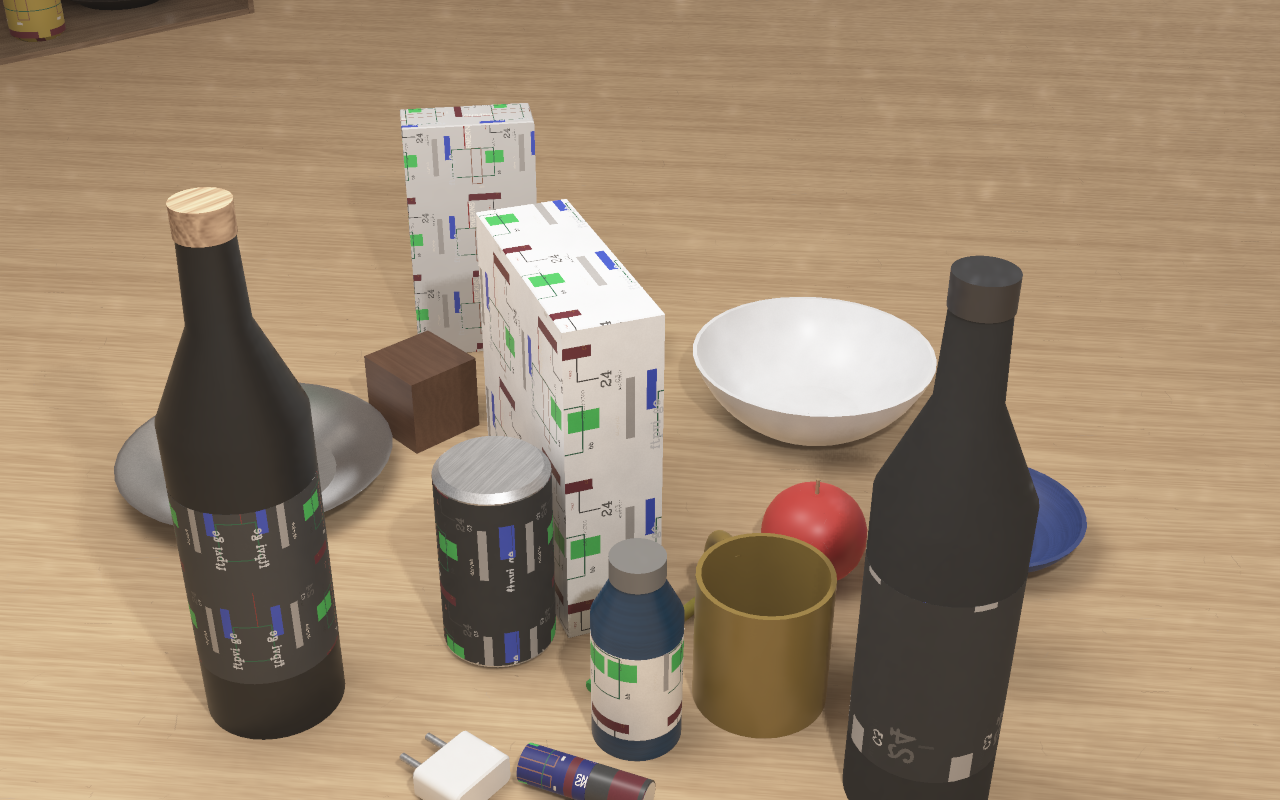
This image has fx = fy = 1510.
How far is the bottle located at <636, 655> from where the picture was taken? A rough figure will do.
30 inches
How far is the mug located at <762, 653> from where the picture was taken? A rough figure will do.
31 inches
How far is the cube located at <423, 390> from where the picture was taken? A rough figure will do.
41 inches
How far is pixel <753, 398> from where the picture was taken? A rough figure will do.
44 inches
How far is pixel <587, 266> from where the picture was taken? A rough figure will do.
33 inches
